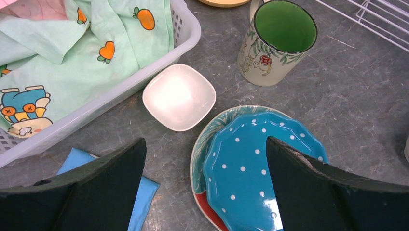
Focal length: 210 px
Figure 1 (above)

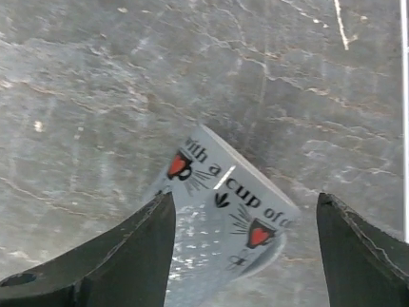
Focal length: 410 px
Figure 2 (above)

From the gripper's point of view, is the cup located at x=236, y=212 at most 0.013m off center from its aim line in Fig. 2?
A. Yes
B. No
B

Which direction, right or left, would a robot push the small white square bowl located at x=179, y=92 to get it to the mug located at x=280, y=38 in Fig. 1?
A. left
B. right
B

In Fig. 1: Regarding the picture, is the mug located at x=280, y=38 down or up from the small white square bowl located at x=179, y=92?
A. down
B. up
B

